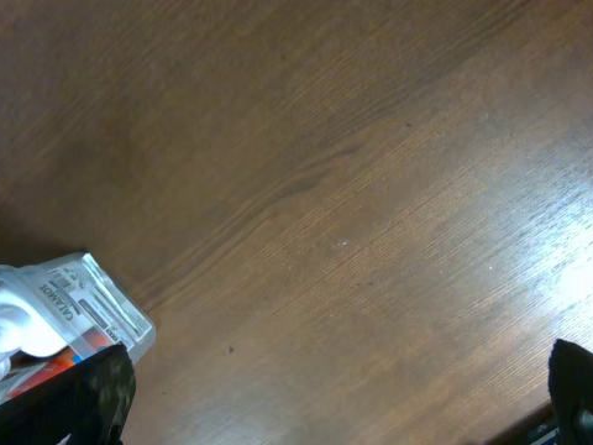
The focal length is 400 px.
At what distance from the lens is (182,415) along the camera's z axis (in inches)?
16.66

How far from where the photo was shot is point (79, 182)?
385 millimetres

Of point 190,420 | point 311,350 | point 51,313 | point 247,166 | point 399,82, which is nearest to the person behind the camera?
point 51,313

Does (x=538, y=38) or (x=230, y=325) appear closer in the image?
(x=538, y=38)

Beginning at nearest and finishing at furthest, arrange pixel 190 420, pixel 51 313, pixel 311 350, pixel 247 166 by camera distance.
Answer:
pixel 51 313 → pixel 247 166 → pixel 311 350 → pixel 190 420

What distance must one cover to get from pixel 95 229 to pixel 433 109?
0.329 m

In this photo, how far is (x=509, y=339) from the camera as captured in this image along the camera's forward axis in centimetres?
36.9

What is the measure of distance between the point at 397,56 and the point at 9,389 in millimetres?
397

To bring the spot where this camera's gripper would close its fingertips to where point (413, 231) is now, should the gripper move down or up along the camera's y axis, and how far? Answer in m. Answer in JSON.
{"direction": "up", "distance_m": 0.026}

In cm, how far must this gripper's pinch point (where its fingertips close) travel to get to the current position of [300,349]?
31.2

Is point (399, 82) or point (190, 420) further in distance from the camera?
point (190, 420)

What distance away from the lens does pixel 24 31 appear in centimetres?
36.5

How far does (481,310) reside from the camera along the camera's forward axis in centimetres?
36.6

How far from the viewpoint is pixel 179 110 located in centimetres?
36.2

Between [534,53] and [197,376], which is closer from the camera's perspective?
[534,53]

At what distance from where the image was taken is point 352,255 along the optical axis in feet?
1.212

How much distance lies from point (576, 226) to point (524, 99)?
12.4 centimetres

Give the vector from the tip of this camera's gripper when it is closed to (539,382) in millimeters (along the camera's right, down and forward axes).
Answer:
(48, 2, -8)

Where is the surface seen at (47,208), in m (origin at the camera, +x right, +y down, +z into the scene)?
(-0.234, -0.013, 0.394)

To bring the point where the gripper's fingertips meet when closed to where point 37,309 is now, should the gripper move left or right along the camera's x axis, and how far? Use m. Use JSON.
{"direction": "left", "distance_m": 0.193}

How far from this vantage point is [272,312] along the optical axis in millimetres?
389

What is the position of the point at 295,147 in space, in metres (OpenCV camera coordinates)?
(0.000, -0.066, 0.357)

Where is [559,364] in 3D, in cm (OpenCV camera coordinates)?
(5.7, 3.1, 8.2)

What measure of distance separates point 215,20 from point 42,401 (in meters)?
0.340

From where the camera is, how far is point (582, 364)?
2.95 inches

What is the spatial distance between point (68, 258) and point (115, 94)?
0.152 m

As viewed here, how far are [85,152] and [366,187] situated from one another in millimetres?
258
